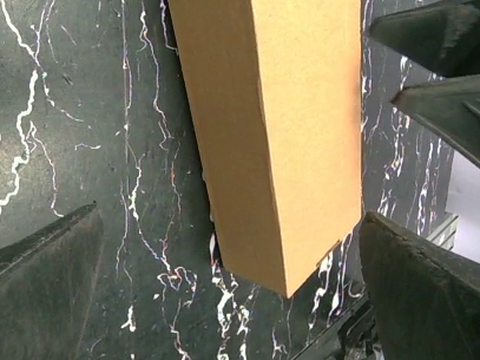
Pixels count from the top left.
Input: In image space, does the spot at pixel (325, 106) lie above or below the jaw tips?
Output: Above.
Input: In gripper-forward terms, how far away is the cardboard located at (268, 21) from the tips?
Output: 9.7 cm.
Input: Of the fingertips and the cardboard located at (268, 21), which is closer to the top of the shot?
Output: The cardboard located at (268, 21).
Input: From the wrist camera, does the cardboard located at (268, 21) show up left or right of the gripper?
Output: Right.
